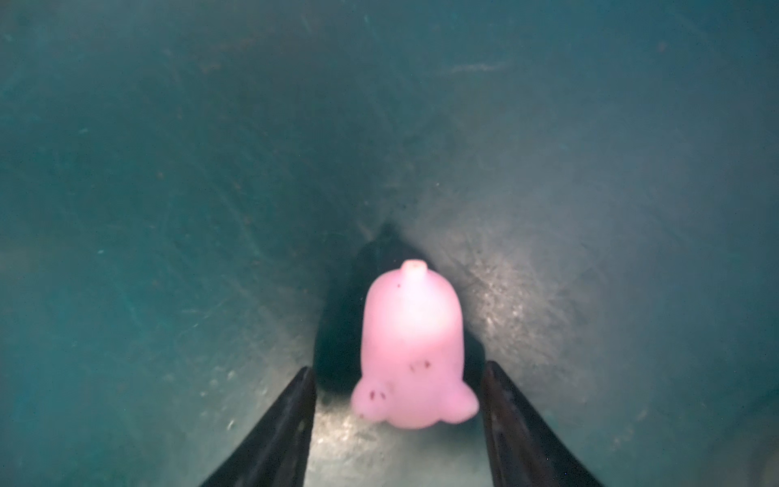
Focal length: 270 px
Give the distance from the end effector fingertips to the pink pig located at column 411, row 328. It's 1 in.
